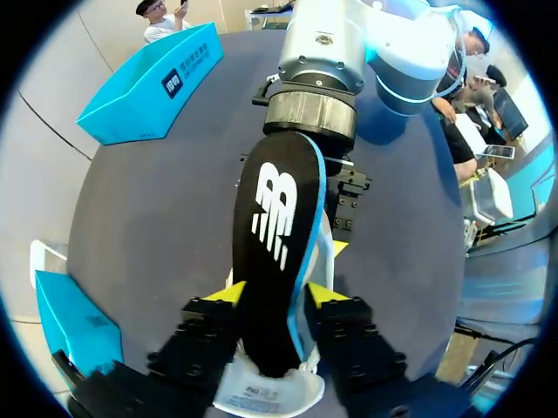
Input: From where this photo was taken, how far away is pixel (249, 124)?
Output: Its depth is about 30.4 cm.
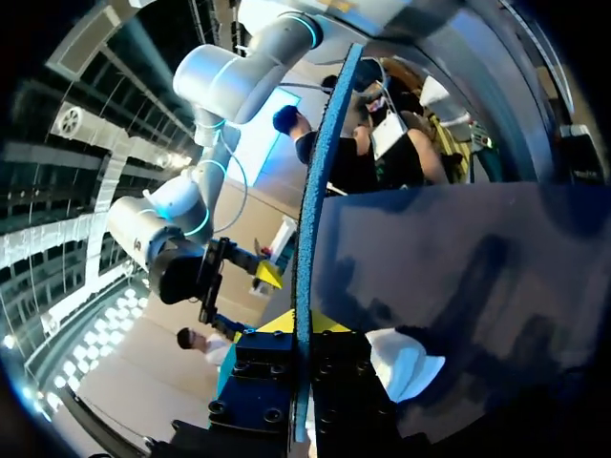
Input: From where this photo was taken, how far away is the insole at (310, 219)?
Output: Its depth is about 7.4 cm.
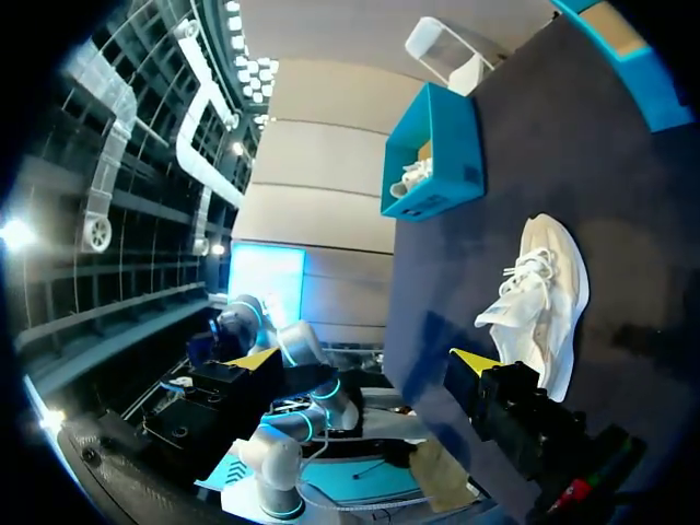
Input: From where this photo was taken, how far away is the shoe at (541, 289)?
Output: Its depth is about 21.9 cm.
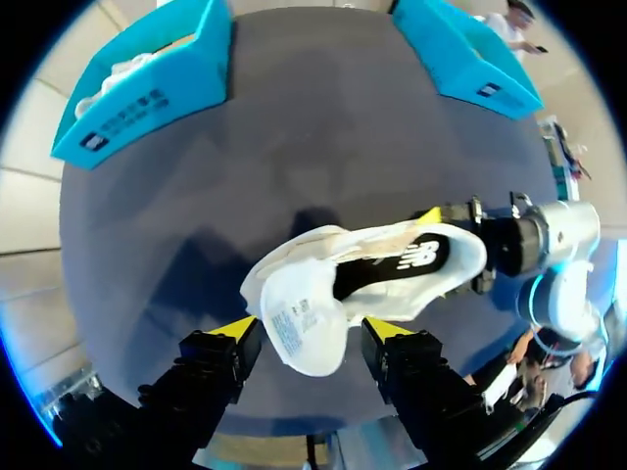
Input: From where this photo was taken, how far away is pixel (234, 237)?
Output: Its depth is about 27.0 cm.
